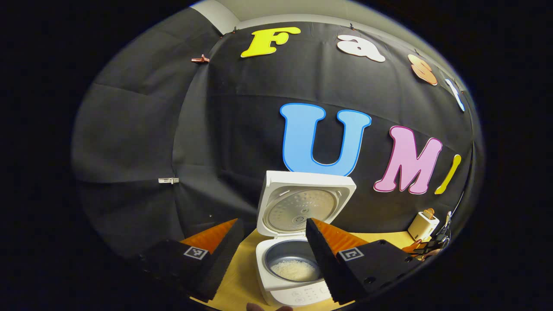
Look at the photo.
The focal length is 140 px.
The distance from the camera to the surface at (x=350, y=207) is 50.5cm.
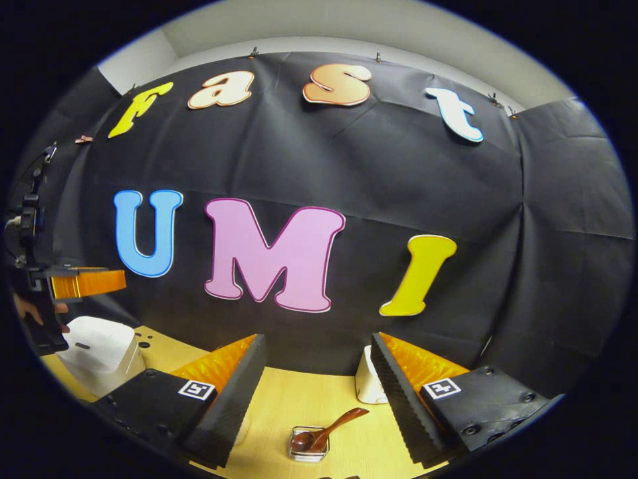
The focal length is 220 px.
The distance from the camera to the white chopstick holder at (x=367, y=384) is 43.0cm.
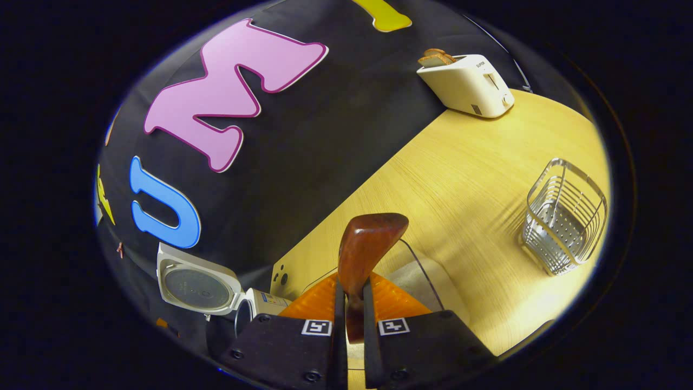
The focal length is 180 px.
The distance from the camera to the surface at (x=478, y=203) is 20.4cm.
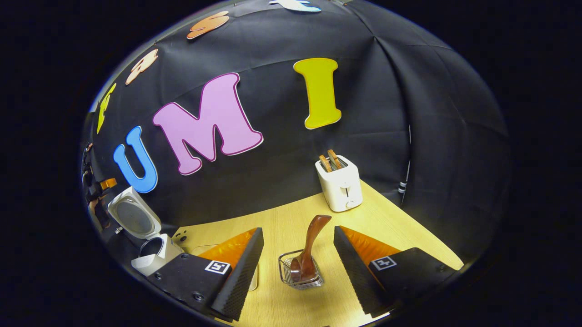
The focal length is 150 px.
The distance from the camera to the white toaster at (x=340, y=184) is 41.7cm.
